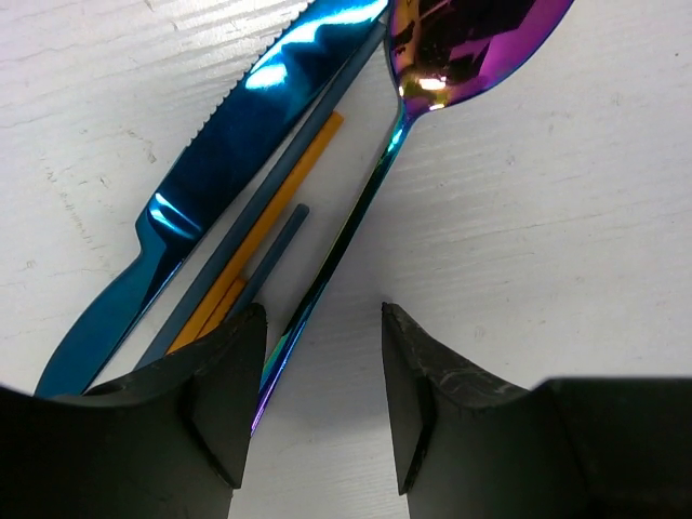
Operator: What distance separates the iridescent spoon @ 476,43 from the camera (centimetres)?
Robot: Roughly 11.1 cm.
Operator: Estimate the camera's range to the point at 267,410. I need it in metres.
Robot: Roughly 0.172 m.
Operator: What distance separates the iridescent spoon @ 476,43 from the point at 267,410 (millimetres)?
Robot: Roughly 147 mm.
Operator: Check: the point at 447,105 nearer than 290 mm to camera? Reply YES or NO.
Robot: YES.
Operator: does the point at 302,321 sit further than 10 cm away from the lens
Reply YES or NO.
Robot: YES.
